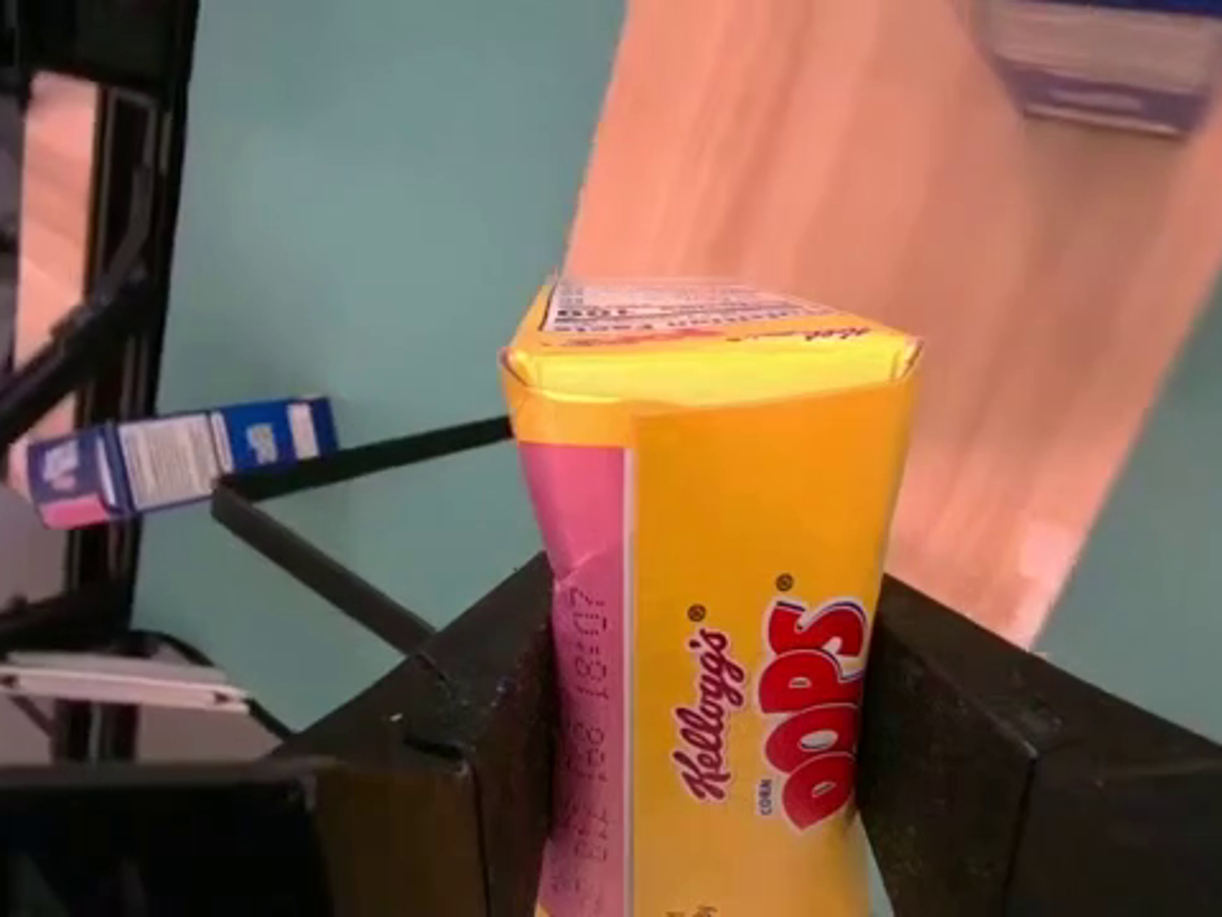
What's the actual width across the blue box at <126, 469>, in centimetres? About 3.9 cm.
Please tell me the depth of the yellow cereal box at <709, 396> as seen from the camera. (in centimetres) About 7.0 cm.
